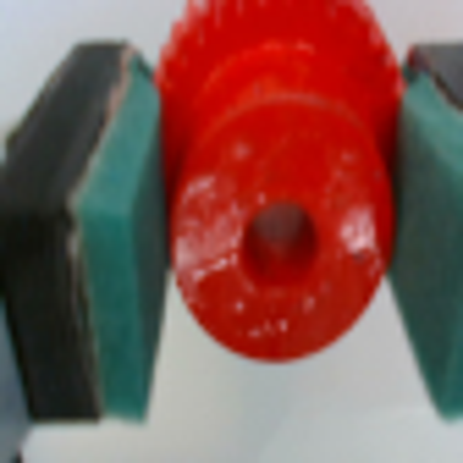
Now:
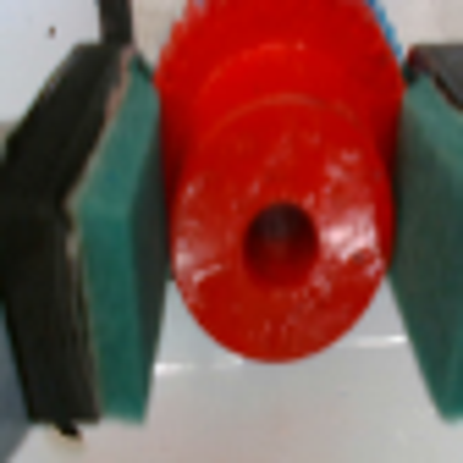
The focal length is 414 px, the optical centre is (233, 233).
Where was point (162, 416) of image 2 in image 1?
out of view
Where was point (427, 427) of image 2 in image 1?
out of view
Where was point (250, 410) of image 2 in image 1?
out of view
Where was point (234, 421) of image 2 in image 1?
out of view
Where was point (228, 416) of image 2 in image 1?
out of view
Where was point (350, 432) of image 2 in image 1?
out of view
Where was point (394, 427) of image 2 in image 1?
out of view
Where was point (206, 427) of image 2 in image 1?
out of view
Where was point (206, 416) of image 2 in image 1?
out of view
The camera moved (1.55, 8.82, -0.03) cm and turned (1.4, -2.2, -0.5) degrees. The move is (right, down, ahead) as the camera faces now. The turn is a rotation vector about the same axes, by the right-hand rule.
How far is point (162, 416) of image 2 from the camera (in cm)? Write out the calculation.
In image 1: out of view, so can't triangulate
Estimated depth ≈ 42.9 cm
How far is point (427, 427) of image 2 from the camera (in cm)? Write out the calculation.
In image 1: out of view, so can't triangulate
Estimated depth ≈ 42.6 cm
